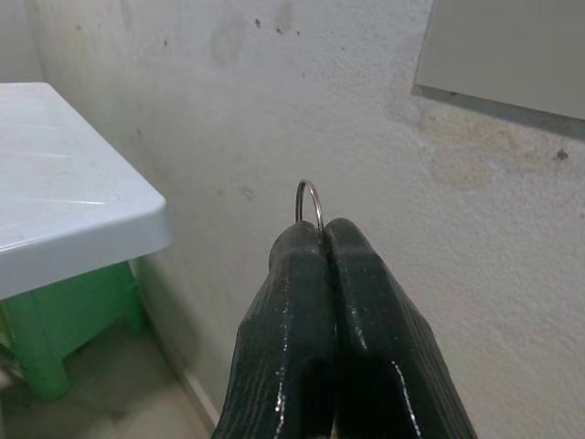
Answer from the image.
> From where this photo was taken, how far away is point [293, 121]? No need to be exact.
roughly 35 cm
> Check if point [260, 183] is closer to camera than the green support seen at [64, 338]. Return a boolean.
true
> What's the z-distance of point [207, 101] from the camera? No need to be exact.
roughly 48 cm
> Compare point [379, 58] with point [198, 253]: which one is closer to the camera?
point [379, 58]
> I'd like the distance from the camera to point [154, 248]. No need to be exact.
roughly 34 cm
> Find the depth of point [281, 243]. No need to be exact.
roughly 8 cm
> Tell me the distance between the green support seen at [64, 338] and point [154, 248]. No need to be exact.
roughly 66 cm
> Roughly how far is point [293, 121] from point [260, 183] in the actual scene? No need to be exact.
roughly 10 cm
